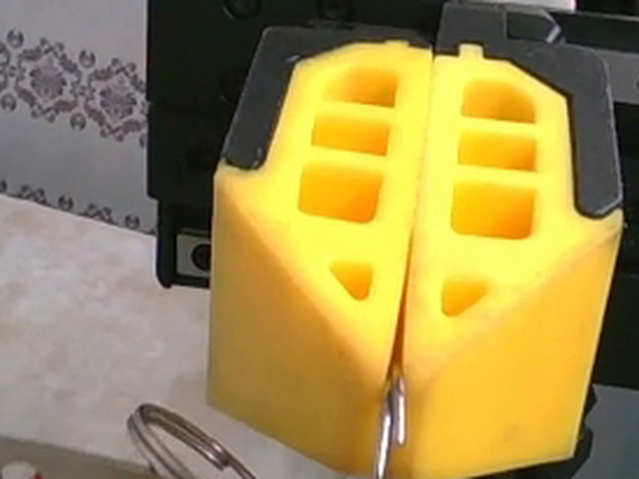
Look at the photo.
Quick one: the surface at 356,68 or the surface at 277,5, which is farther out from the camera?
The surface at 277,5.
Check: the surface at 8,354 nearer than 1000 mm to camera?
Yes.
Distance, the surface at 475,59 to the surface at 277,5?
Approx. 39 mm.
